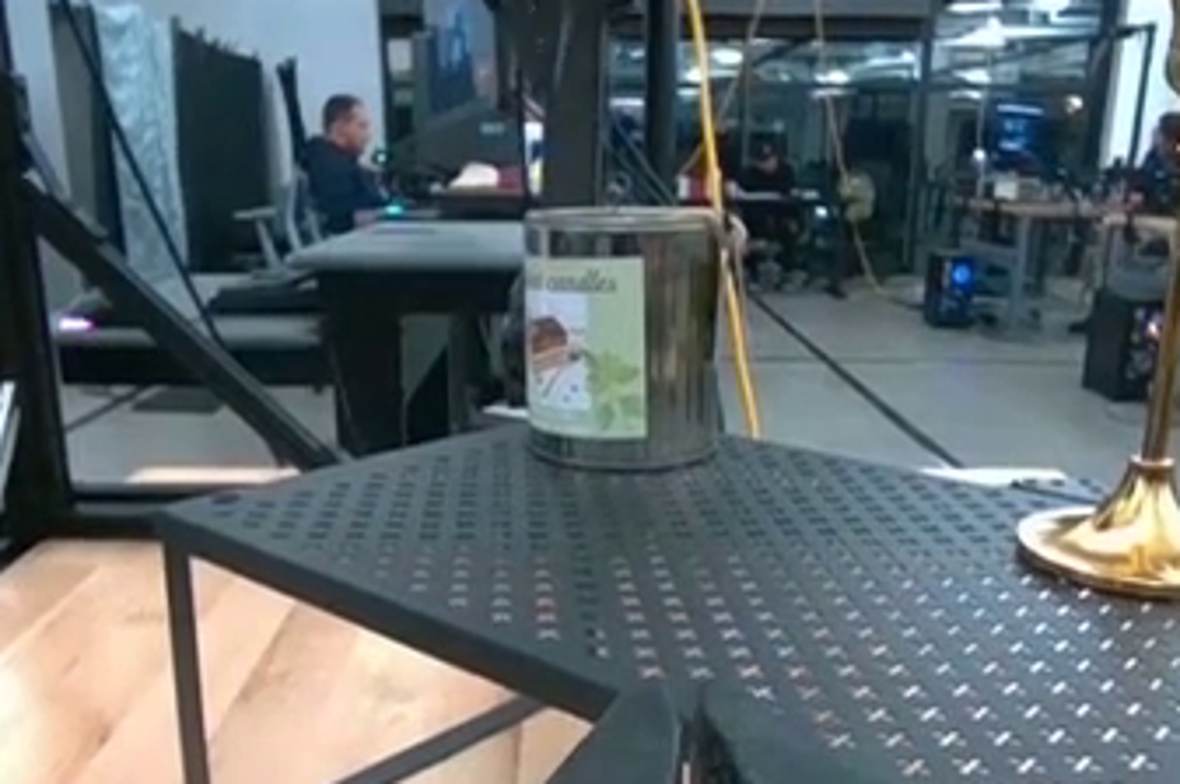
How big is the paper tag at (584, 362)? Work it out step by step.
Physical size: about 6.3 cm
Opposite edges: (584, 260), (584, 435)
Size in the image = 435 - 260 = 175 px
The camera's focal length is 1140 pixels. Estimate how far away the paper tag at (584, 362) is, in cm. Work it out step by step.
Distance from the camera = focal length * physical size / size in the image = 1140 * 6.3 / 175 = 41.0 cm
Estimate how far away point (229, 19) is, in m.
5.13
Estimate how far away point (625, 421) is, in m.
0.41
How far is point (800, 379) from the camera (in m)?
4.97
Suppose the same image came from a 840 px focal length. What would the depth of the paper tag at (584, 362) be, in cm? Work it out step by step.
Distance from the camera = focal length * physical size / size in the image = 840 * 6.3 / 175 = 30.2 cm
